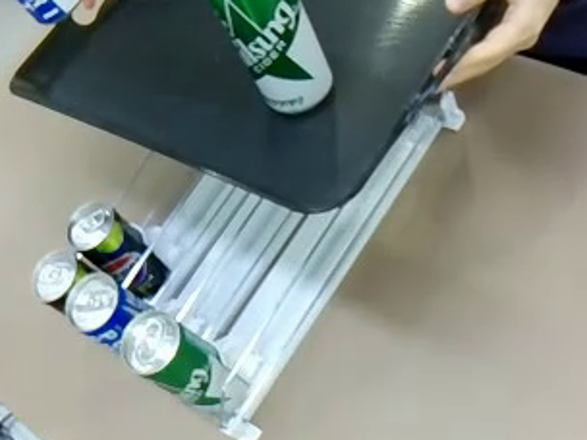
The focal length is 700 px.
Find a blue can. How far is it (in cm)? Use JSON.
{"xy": [103, 307], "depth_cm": 55.0}
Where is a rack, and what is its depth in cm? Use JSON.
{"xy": [257, 269], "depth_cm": 67.3}
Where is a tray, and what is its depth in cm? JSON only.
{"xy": [153, 76], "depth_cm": 59.5}
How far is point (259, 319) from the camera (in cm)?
65.1
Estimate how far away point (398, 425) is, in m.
0.576
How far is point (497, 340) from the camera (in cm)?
57.2
